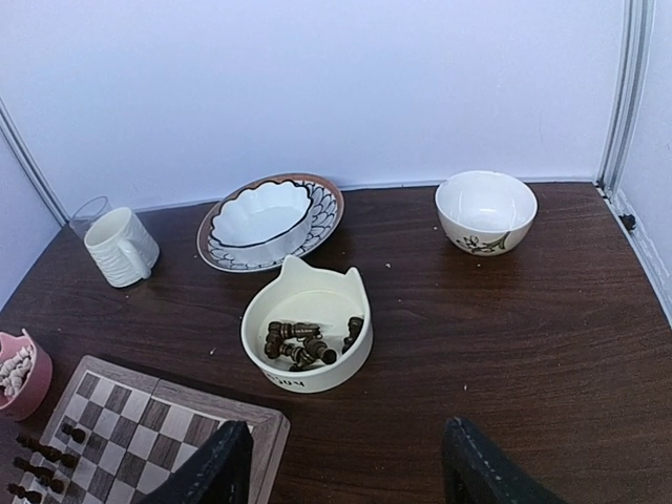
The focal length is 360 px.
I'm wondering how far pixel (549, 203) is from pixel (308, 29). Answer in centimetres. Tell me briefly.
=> Somewhere around 41.3 centimetres.
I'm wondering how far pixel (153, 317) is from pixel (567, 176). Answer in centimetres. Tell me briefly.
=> Somewhere around 66.3 centimetres.
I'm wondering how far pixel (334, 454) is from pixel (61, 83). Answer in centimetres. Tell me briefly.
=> Somewhere around 76.0 centimetres.
